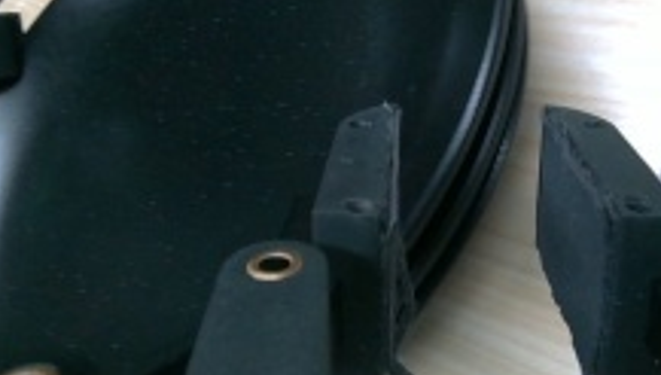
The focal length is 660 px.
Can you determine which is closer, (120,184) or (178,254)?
(178,254)

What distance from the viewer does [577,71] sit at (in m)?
0.18

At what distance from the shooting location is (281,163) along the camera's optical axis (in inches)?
8.33

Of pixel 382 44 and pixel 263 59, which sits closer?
pixel 382 44

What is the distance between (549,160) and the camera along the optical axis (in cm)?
9.7

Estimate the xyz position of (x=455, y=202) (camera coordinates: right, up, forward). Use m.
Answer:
(0.027, -0.003, 0.141)

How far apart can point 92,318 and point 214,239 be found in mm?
44

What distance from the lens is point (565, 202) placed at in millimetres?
88

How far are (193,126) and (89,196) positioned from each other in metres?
0.04

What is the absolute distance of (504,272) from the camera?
165mm

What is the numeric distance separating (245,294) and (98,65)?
0.22 m

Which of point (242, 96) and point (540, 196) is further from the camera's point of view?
point (242, 96)

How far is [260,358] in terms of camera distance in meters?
0.06

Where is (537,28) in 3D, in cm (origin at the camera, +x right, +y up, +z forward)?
(6.3, 4.8, 19.2)

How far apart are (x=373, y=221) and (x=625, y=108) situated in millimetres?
117

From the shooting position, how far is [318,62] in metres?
0.22

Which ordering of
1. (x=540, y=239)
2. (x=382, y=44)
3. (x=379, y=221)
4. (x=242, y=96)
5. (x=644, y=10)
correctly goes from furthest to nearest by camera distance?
(x=242, y=96) > (x=382, y=44) > (x=644, y=10) > (x=540, y=239) > (x=379, y=221)

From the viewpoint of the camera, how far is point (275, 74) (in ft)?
0.74

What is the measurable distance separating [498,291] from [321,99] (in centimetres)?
8.5

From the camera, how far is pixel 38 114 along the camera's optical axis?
26.6cm

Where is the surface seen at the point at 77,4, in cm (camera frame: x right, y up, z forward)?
(-10.0, 7.4, 27.2)

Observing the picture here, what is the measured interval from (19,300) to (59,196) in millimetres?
38

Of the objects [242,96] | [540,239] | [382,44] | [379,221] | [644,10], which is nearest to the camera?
[379,221]
